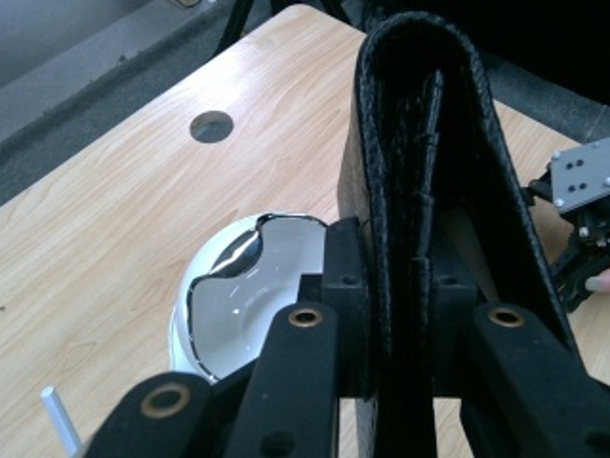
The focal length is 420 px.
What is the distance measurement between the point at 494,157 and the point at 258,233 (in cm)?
20.5

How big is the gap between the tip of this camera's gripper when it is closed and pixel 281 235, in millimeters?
198

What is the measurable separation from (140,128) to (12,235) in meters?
0.167

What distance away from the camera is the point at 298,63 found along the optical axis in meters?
0.532

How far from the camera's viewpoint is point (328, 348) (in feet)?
0.211

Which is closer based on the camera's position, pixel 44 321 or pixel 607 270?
pixel 607 270

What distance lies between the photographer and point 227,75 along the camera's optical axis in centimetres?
52.6

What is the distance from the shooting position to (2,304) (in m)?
0.390

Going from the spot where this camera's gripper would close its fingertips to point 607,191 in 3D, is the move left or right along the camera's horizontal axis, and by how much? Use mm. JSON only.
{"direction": "right", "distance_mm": 187}

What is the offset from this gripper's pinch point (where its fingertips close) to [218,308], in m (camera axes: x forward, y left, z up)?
(0.202, 0.083, -0.051)

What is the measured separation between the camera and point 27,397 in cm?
34.9

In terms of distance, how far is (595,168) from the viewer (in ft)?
0.902

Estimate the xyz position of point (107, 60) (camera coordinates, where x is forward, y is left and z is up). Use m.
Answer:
(1.442, 0.658, 0.567)

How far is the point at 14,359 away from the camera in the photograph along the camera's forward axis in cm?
36.5

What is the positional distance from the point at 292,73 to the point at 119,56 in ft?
3.861

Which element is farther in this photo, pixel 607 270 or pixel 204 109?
pixel 204 109

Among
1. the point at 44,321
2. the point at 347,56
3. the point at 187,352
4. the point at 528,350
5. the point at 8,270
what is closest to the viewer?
the point at 528,350

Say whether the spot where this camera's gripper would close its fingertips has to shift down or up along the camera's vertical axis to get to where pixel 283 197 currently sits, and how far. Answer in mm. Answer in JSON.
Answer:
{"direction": "up", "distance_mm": 40}

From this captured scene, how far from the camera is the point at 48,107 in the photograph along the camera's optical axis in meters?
1.342

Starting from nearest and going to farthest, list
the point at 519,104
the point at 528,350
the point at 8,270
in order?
1. the point at 528,350
2. the point at 8,270
3. the point at 519,104

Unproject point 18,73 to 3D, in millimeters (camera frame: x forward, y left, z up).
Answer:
(1418, 927, 505)

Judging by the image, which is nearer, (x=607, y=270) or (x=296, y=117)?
(x=607, y=270)

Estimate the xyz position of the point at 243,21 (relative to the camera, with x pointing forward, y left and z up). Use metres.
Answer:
(1.363, 0.198, 0.673)

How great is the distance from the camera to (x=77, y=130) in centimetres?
129.9

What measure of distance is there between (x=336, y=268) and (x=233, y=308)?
26.9 cm

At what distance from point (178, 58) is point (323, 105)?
113.7 centimetres

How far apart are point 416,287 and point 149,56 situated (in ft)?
5.236
